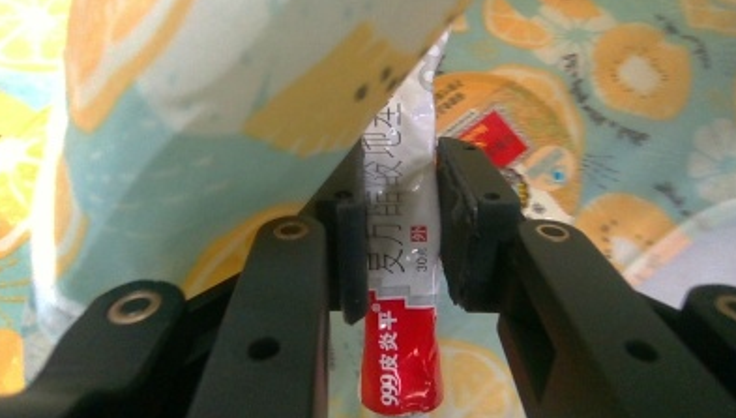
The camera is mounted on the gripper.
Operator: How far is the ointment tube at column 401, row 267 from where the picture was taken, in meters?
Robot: approx. 0.093 meters
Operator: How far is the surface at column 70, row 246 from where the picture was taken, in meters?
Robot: approx. 0.082 meters
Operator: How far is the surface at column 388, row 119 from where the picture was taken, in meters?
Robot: approx. 0.090 meters
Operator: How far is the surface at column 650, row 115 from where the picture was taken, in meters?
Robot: approx. 0.169 meters
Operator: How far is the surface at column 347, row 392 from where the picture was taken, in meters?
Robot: approx. 0.130 meters
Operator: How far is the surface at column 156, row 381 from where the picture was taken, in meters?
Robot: approx. 0.050 meters
